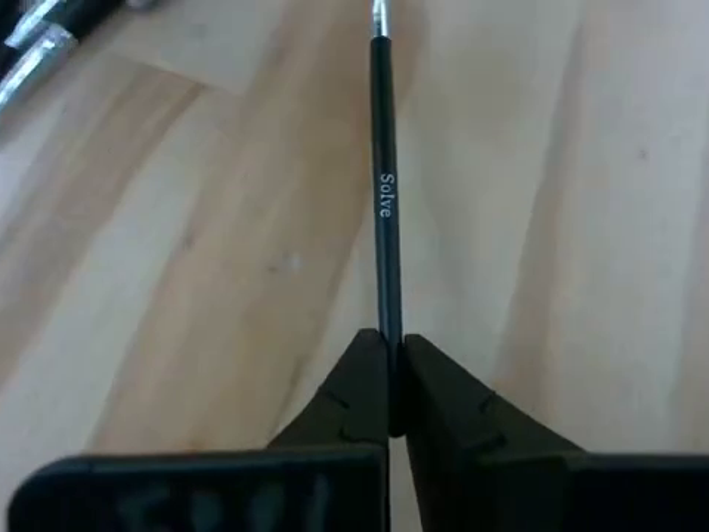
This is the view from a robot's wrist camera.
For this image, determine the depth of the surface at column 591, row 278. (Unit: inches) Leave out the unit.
5.0
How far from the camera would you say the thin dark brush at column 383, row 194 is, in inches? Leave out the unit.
4.5
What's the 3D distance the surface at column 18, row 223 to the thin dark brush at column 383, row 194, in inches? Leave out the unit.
3.6
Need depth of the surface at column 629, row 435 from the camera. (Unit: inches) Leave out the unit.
4.7
